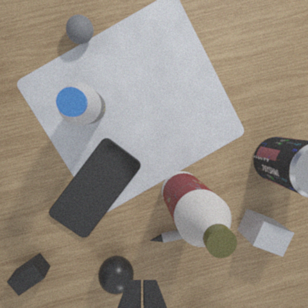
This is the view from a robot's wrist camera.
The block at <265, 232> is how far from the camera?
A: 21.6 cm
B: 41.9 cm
B: 41.9 cm

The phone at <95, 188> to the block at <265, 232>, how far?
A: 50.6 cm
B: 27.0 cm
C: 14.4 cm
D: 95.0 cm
B: 27.0 cm

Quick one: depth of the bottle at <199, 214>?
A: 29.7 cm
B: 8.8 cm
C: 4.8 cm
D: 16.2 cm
A: 29.7 cm

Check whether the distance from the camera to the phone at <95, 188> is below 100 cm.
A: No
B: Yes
B: Yes

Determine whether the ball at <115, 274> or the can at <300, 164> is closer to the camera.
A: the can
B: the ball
A: the can

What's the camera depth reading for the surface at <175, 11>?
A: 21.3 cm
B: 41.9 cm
B: 41.9 cm

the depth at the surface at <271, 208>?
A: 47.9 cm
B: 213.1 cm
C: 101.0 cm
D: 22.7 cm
A: 47.9 cm

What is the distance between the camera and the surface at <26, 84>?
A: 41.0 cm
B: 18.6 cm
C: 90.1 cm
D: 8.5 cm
A: 41.0 cm

